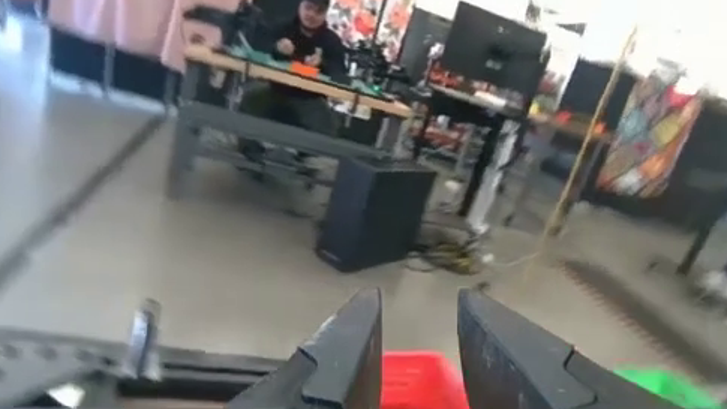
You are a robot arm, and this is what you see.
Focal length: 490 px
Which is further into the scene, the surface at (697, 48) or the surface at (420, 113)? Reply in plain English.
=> The surface at (697, 48), by depth.
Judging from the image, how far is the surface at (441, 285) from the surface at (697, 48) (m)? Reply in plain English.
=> Somewhere around 3.84 m.
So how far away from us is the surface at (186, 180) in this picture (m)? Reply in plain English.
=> Estimated at 3.09 m.
